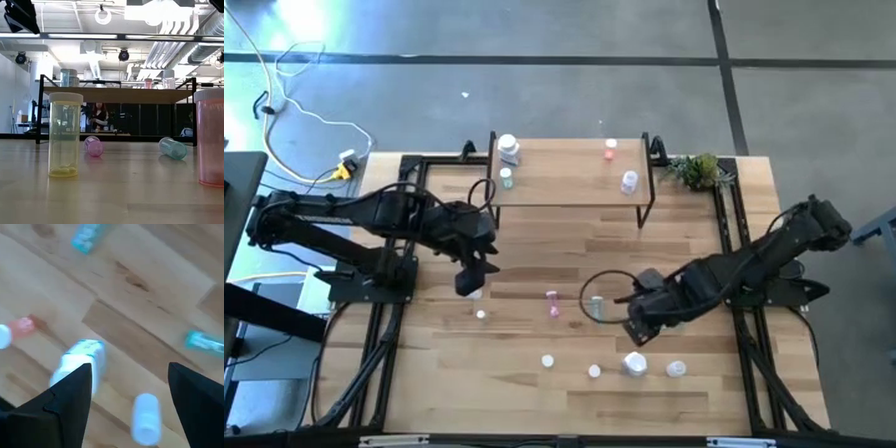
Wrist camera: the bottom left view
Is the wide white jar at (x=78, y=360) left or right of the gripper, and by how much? Should be 0.047 metres left.
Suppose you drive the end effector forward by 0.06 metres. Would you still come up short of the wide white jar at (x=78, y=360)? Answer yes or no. Yes
